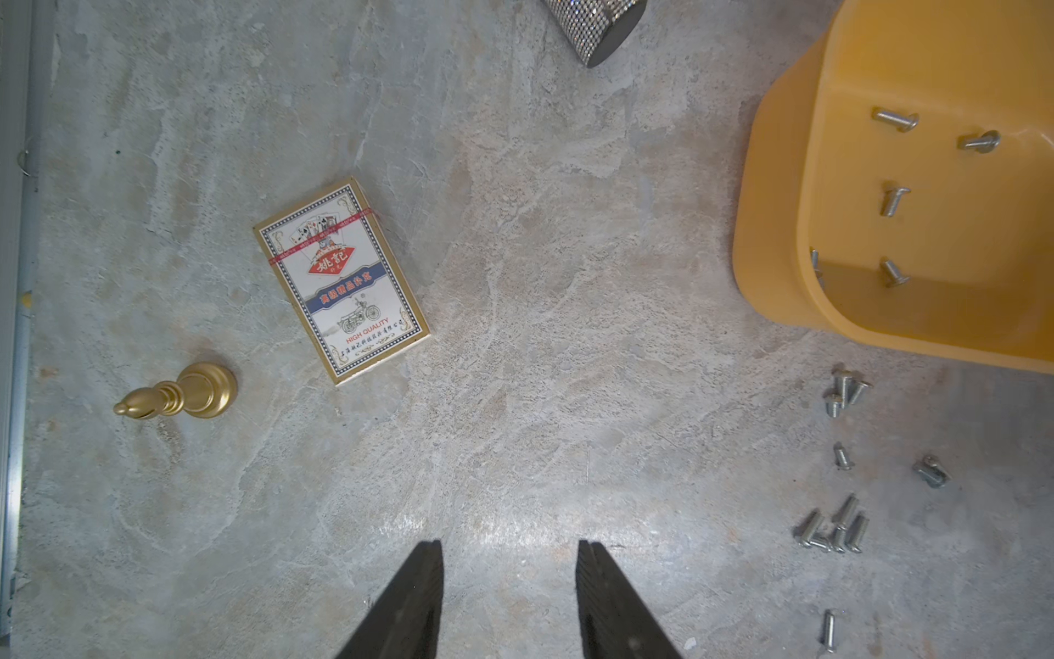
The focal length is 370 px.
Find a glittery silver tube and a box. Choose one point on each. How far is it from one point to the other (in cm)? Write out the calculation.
Glittery silver tube: at (598, 23), depth ≈ 18.2 cm
Box: at (324, 243), depth ≈ 19.0 cm
Difference in the image plane ≈ 17.1 cm
Depth difference = 19.0 − 18.2 = 0.8 cm
Distance = √(difference in the image plane² + depth difference²) = √(17.1² + 0.8²) = 17.1 cm
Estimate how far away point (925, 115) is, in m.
0.222
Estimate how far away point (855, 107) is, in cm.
22.1
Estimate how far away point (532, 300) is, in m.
0.219
